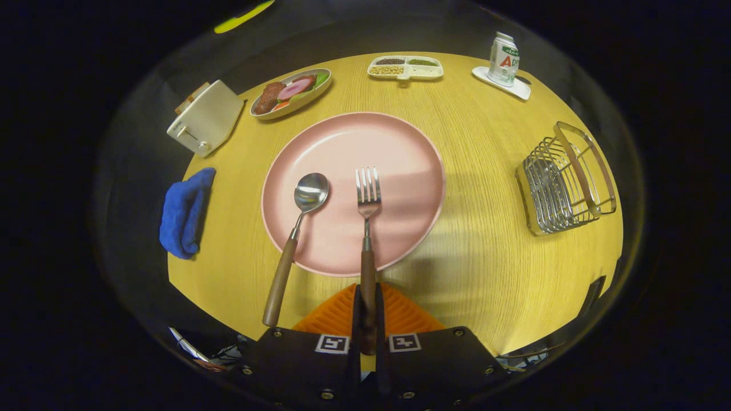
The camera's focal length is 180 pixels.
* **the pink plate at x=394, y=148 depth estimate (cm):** 18.8
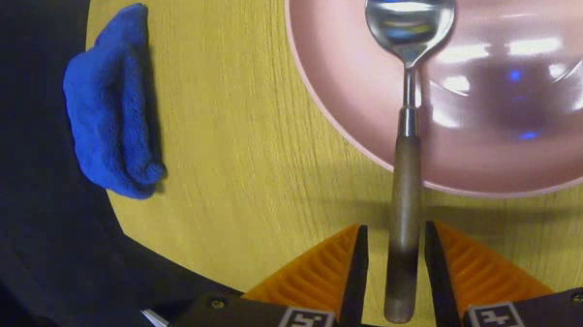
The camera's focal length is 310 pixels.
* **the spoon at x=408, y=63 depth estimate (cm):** 12.3
